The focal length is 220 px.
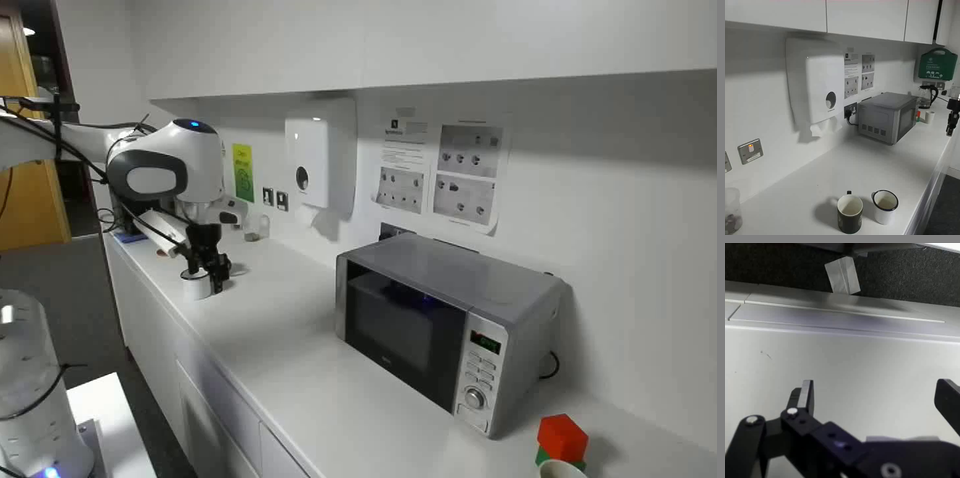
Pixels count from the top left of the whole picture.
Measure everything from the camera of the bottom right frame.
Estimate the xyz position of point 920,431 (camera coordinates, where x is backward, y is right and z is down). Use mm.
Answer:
(-526, 178, 163)

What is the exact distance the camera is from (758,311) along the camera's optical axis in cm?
45.2

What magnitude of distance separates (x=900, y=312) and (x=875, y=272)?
1.980ft

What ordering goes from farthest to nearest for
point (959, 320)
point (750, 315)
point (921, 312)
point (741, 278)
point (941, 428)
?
point (741, 278) → point (921, 312) → point (959, 320) → point (941, 428) → point (750, 315)

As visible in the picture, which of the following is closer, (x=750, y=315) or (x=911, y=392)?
(x=750, y=315)

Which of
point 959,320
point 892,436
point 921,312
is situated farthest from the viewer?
point 921,312

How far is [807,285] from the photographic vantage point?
111.6 cm

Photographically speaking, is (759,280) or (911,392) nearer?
(911,392)

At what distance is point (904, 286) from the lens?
4.334 feet

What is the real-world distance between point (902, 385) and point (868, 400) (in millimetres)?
76

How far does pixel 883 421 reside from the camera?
484 millimetres

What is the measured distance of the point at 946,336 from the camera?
463mm

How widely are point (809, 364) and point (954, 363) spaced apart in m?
0.30

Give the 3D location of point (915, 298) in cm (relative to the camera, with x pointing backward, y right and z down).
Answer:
(-136.9, 43.7, -37.5)

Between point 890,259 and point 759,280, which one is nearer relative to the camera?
point 759,280

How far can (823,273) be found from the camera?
3.667ft

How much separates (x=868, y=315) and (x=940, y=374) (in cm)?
22.9

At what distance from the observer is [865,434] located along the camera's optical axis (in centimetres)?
48.5

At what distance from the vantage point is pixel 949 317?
0.81 metres

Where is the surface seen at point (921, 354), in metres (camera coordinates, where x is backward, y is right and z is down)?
(-0.441, 0.151, -0.011)

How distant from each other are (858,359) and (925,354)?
0.14 metres

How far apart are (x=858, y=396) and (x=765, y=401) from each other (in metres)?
0.18

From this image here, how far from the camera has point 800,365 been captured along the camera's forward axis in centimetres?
38.3
